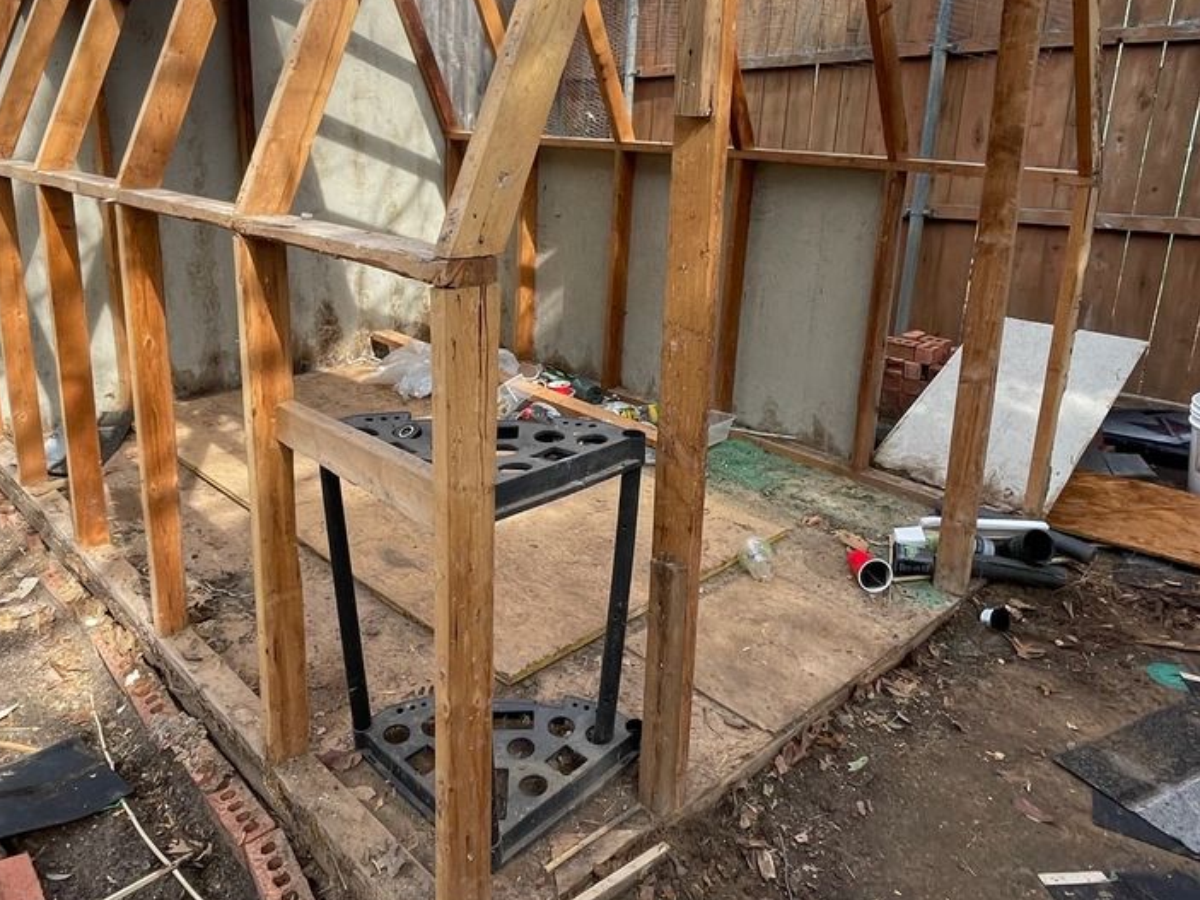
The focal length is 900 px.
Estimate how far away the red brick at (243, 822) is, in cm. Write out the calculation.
Opposite edges: (220, 780), (275, 858)
True size: about 25.1 cm
Size in pixels = sqrt((275 - 220)^2 + (858 - 780)^2) = 95 px
Distance from the camera = focal length * true size / size in pixels = 900 * 25.1 / 95 = 237.8 cm
